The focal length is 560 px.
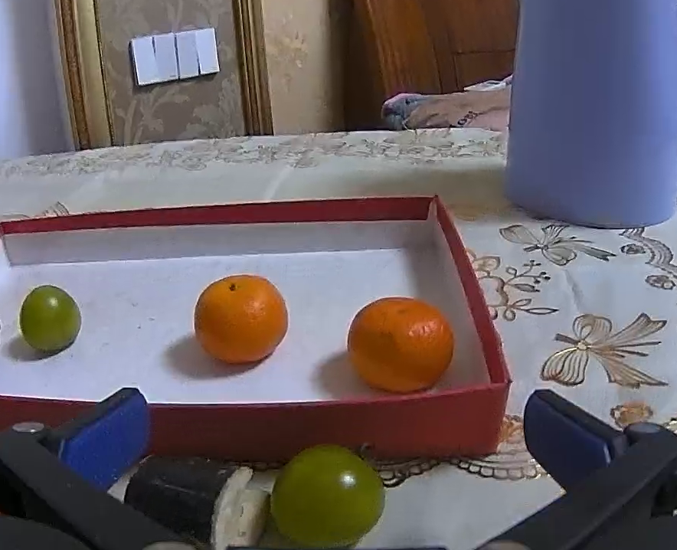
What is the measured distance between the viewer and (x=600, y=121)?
0.364m

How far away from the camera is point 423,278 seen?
0.323 meters

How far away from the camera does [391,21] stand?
3.955 ft

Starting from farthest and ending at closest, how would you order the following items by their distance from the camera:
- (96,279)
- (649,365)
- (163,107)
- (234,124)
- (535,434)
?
(234,124)
(163,107)
(96,279)
(649,365)
(535,434)

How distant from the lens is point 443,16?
131.1 cm

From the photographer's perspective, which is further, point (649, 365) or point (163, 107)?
point (163, 107)

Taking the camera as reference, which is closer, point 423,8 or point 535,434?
point 535,434

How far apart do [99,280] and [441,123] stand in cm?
87.8

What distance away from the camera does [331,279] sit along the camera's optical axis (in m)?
0.330

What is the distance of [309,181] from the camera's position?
506 mm

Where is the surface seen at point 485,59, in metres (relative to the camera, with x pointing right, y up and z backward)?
(0.395, 0.574, -1.416)

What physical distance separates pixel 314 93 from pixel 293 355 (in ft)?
3.586

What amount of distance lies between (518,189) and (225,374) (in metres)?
0.284

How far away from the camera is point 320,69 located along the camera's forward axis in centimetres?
125.4

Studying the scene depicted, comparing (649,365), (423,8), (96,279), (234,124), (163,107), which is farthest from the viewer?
(423,8)

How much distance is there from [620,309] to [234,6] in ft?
3.296

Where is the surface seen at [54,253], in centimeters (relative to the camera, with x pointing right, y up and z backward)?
(-20.1, 1.4, -37.0)

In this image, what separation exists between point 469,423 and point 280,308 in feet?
0.341

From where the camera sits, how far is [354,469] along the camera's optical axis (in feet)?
0.547

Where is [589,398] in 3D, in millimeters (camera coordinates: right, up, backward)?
(106, -53, -222)

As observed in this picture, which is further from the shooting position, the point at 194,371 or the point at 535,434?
the point at 194,371

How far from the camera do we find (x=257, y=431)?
7.52 inches

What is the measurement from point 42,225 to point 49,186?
0.240m
